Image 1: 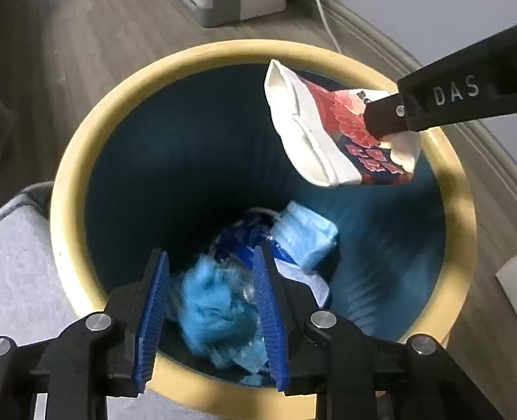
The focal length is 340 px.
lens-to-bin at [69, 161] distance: 18 centimetres
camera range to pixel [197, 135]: 28 centimetres
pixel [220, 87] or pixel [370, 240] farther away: pixel [370, 240]
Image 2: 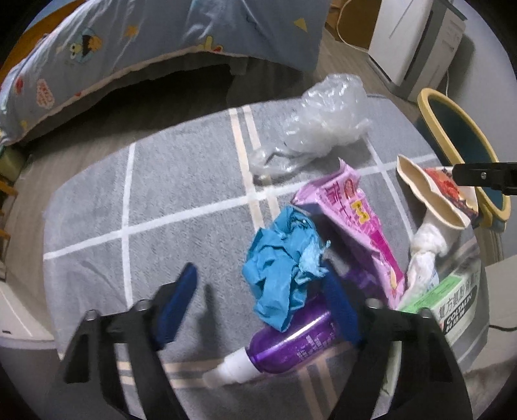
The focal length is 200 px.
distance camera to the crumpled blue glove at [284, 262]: 11 centimetres
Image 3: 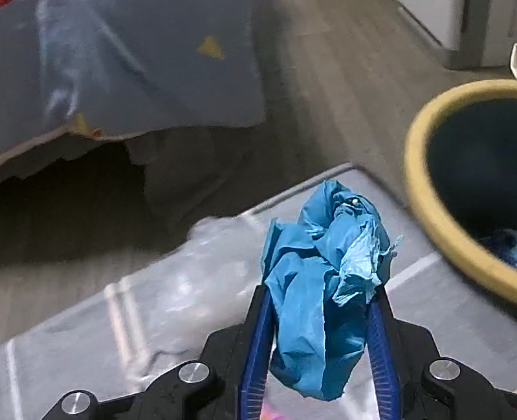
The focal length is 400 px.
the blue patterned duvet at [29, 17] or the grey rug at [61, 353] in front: the grey rug
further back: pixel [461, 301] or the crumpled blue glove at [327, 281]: pixel [461, 301]
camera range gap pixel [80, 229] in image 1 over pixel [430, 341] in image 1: 9 centimetres
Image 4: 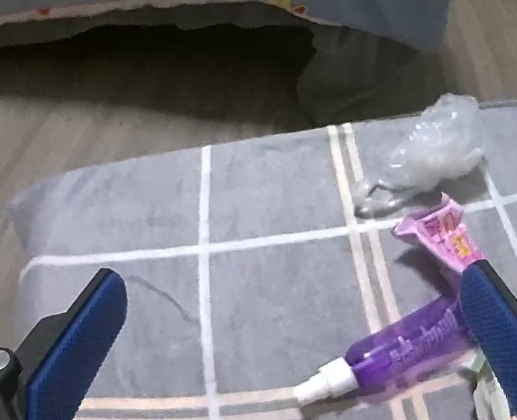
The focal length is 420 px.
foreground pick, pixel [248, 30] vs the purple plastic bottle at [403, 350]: the purple plastic bottle at [403, 350]
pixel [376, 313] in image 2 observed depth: 6 centimetres
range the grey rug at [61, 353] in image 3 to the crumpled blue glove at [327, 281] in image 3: 26 centimetres
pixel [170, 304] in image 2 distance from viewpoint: 8 centimetres
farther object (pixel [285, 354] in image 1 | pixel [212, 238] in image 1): pixel [212, 238] in image 1
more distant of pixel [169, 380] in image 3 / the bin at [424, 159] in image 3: the bin at [424, 159] in image 3
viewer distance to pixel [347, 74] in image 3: 85 centimetres
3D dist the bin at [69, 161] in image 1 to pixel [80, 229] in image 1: 4 centimetres
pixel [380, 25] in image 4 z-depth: 54 centimetres
